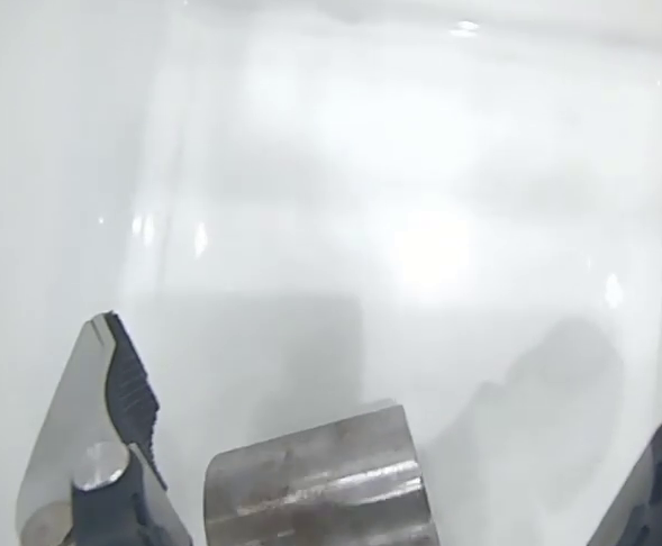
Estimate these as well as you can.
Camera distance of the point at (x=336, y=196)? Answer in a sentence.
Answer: The depth of the point at (x=336, y=196) is 16.4 centimeters.
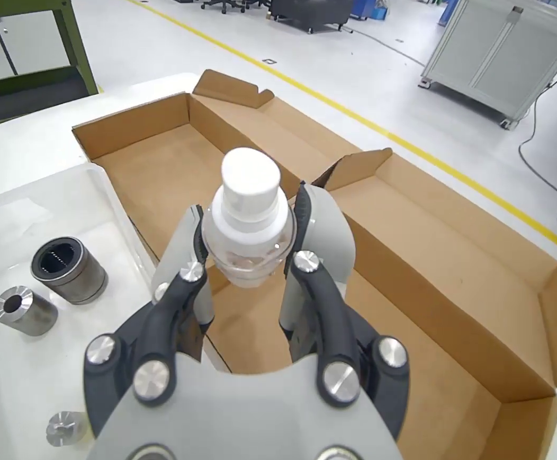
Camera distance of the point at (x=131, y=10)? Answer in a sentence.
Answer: The depth of the point at (x=131, y=10) is 252.8 centimeters.
